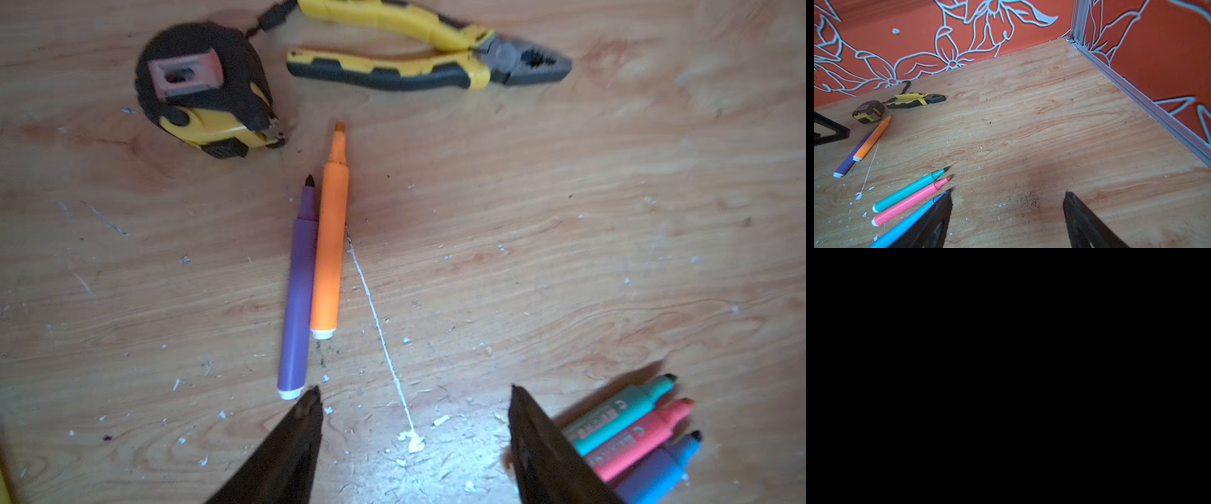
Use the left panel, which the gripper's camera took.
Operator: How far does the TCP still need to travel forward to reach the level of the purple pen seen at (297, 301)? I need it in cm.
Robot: 7.4cm
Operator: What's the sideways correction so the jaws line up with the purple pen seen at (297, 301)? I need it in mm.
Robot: 65mm to the left
